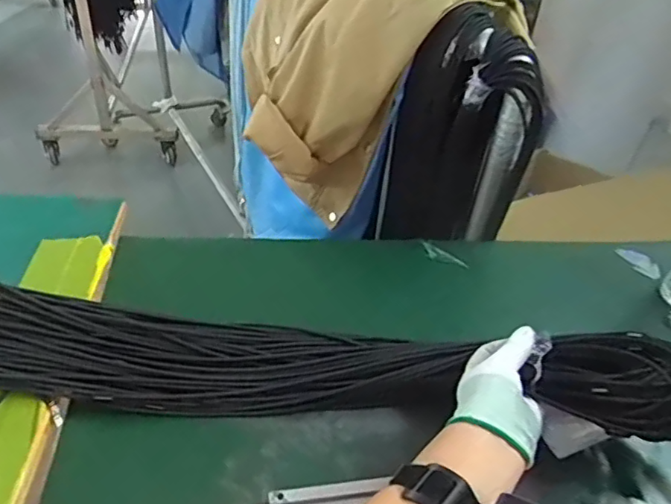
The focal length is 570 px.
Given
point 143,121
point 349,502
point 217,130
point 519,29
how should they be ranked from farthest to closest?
1. point 217,130
2. point 143,121
3. point 519,29
4. point 349,502

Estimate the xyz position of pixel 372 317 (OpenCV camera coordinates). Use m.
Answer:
(0.049, 0.087, 0.772)

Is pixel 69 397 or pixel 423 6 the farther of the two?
pixel 423 6

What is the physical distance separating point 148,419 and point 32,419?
103 mm

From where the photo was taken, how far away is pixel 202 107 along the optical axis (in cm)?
213.5

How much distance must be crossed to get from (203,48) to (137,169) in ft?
2.89

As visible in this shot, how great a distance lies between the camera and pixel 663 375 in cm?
48.2

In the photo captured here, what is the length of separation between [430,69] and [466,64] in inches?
2.21

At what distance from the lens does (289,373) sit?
0.57 metres

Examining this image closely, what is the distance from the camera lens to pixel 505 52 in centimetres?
65.3

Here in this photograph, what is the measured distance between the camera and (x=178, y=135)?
195.0 cm

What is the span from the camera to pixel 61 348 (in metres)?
0.55

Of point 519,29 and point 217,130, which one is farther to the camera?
point 217,130

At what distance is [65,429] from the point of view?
0.51 metres

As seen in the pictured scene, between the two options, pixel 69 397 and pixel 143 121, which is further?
pixel 143 121

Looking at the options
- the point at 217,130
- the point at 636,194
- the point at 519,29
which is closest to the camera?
the point at 519,29

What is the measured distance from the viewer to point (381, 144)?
0.79 meters

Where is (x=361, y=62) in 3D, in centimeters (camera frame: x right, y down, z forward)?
(3.3, -24.1, 73.1)

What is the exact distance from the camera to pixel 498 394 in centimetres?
46.1

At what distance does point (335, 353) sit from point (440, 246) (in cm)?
22.6

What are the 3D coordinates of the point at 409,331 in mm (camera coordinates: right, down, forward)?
(98, 105, 762)

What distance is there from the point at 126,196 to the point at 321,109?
1584 mm

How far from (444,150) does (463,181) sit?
0.168 ft
